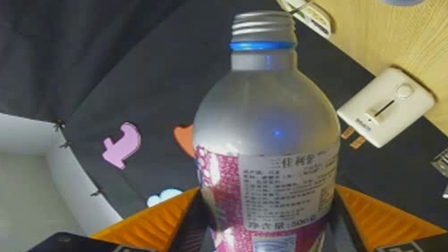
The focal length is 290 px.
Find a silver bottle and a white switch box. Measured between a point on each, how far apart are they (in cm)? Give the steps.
Silver bottle: at (268, 141), depth ≈ 9.8 cm
White switch box: at (395, 101), depth ≈ 42.6 cm
Difference in the image plane ≈ 21.3 cm
Depth difference = 42.6 − 9.8 = 32.8 cm
Total distance = √(difference in the image plane² + depth difference²) = √(21.3² + 32.8²) = 39.1 cm
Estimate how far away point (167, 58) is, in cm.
103.8
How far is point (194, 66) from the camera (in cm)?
100.0
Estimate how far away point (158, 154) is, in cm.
101.6
